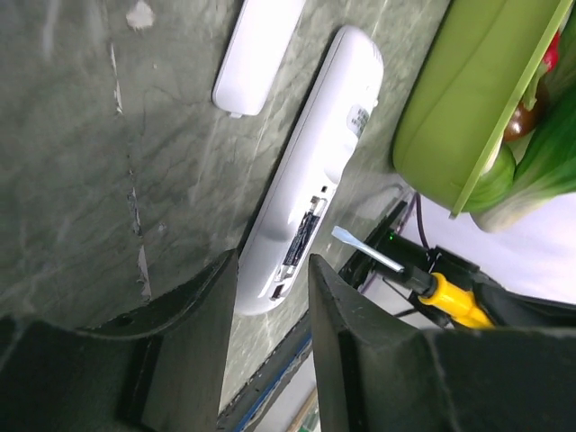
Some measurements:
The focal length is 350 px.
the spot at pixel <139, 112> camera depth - 8.9 cm
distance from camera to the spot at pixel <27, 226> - 7.7 cm
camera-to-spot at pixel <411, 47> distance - 25.3 cm
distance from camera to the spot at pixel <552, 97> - 31.3 cm
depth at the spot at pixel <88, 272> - 9.7 cm
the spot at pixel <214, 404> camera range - 10.4 cm
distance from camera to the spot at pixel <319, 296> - 9.9 cm
